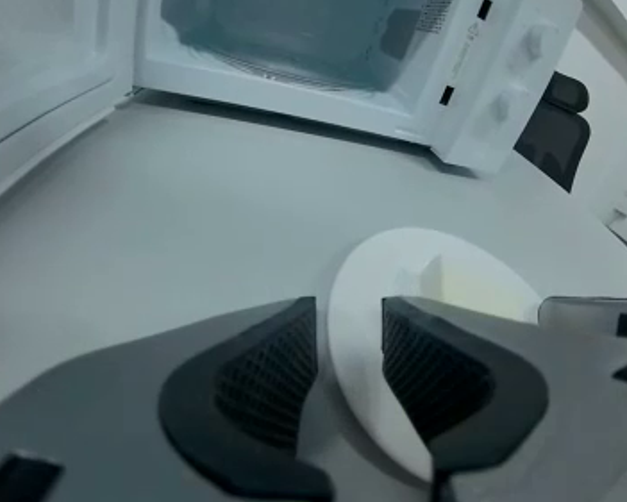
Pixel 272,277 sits 15.1 centimetres from the camera.
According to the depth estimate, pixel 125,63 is 17.0 centimetres from the camera.
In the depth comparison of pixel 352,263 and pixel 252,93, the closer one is pixel 352,263.
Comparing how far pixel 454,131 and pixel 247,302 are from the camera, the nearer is pixel 247,302.
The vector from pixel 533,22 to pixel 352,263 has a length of 28.7 centimetres.
